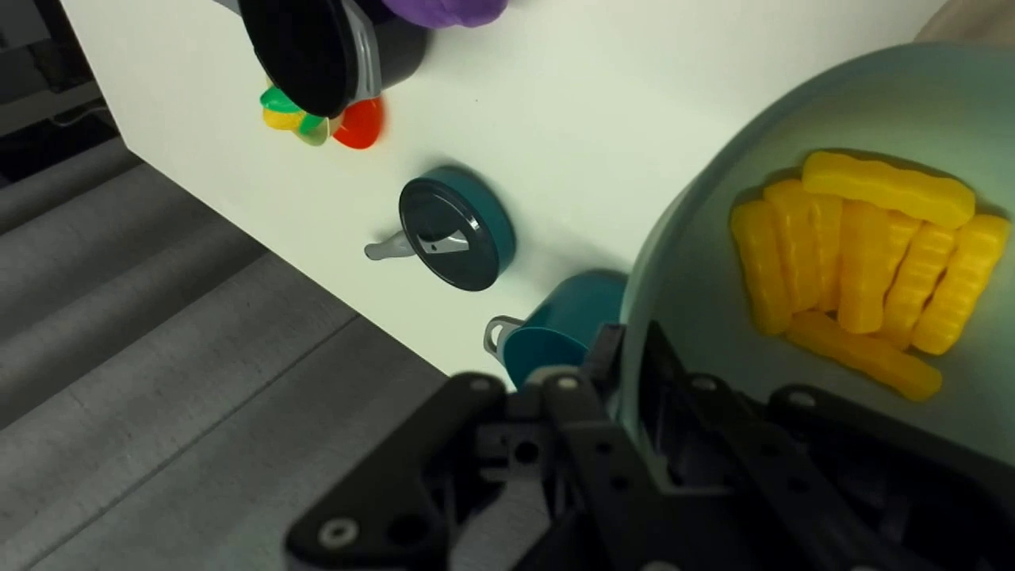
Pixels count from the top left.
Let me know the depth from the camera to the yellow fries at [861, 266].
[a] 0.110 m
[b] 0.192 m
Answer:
b
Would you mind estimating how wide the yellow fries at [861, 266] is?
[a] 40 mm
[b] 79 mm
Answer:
b
